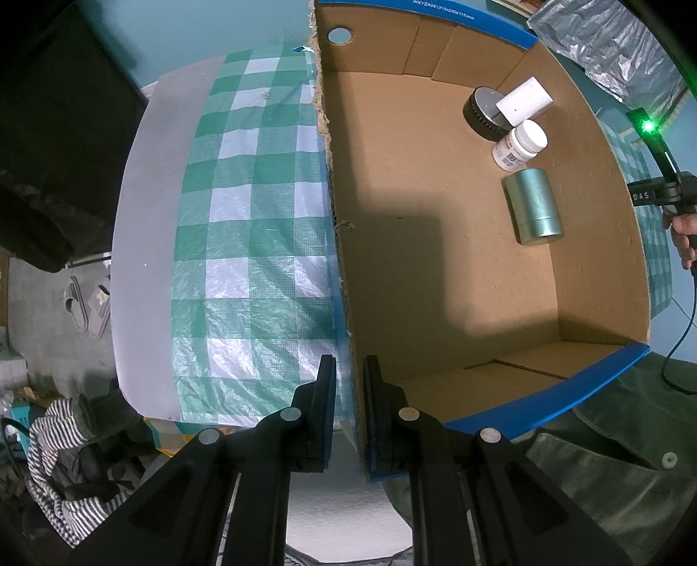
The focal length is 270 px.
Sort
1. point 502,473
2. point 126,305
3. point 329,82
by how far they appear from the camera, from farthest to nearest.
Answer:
point 329,82 > point 126,305 > point 502,473

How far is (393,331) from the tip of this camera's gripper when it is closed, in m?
0.068

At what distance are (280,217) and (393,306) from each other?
10.7 centimetres

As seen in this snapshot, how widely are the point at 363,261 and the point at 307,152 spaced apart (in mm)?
103

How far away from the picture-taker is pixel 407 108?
207mm

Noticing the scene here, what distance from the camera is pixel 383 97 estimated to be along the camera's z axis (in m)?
0.206

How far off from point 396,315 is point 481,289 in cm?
7.7

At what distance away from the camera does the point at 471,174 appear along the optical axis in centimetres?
20.7

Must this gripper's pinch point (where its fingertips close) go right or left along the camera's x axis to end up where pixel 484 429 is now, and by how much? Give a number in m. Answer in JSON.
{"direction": "right", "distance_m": 0.043}

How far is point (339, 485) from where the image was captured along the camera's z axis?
475 millimetres

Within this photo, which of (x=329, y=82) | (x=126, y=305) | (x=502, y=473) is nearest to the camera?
(x=502, y=473)

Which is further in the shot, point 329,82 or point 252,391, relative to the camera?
point 329,82

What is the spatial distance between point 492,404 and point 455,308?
0.093m

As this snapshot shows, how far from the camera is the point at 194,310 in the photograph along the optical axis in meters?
0.180

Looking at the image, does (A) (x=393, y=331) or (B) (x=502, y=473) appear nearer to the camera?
(B) (x=502, y=473)

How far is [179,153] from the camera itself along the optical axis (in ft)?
0.614

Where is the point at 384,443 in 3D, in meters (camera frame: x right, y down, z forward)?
(0.011, 0.045, 0.070)

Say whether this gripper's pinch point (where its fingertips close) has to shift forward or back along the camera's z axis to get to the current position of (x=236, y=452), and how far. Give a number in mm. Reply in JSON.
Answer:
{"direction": "back", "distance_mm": 64}

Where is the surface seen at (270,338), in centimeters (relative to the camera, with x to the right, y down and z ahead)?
(-5.5, 3.2, 18.4)

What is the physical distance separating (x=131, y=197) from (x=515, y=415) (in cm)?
32.7

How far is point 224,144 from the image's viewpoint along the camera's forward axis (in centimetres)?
19.1

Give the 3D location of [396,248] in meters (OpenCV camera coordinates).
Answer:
(0.037, -0.033, 0.195)

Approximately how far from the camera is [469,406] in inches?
4.69

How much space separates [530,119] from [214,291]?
311mm

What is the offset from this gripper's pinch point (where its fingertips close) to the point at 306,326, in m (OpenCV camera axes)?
(-0.028, -0.011, 0.056)

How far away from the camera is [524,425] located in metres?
0.083
